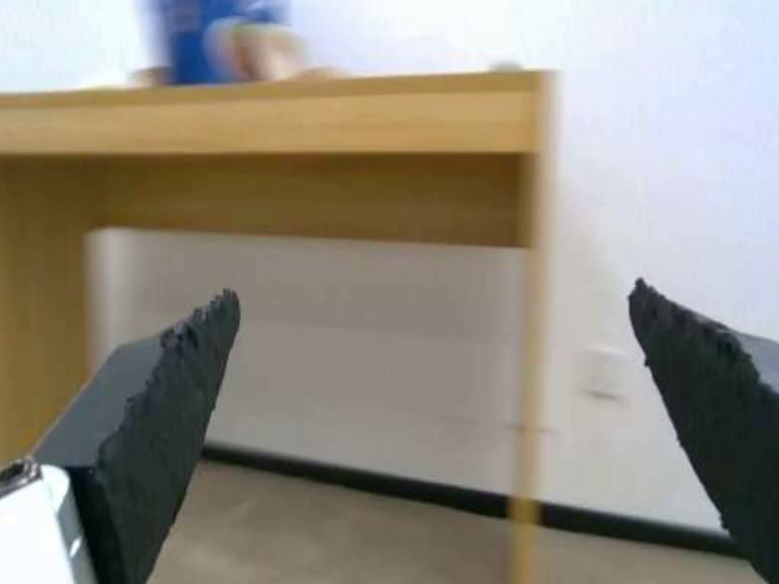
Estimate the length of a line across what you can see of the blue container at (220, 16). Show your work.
Physical size ≈ 28.8 cm
Edges: (162, 19), (283, 13)
Apparent size = √((283 - 162)² + (19 - 13)²) = 121 px
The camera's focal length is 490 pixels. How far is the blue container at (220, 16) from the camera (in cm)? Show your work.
Distance from the camera = focal length · physical size / apparent size = 490 · 28.8 / 121 = 116.6 cm
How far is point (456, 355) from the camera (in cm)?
135.5
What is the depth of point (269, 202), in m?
1.359
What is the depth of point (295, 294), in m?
1.486
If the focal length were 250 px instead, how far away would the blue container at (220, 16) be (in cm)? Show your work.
Distance from the camera = focal length · physical size / apparent size = 250 · 28.8 / 121 = 59.5 cm
